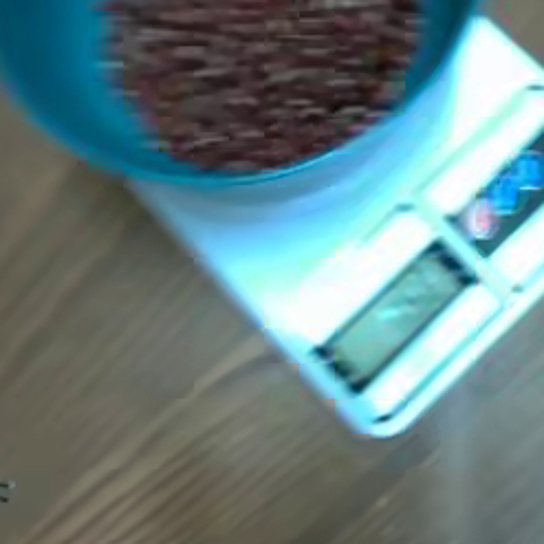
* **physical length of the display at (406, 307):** 6.2 cm
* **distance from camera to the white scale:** 28.0 cm
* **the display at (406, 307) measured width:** 2.1 cm
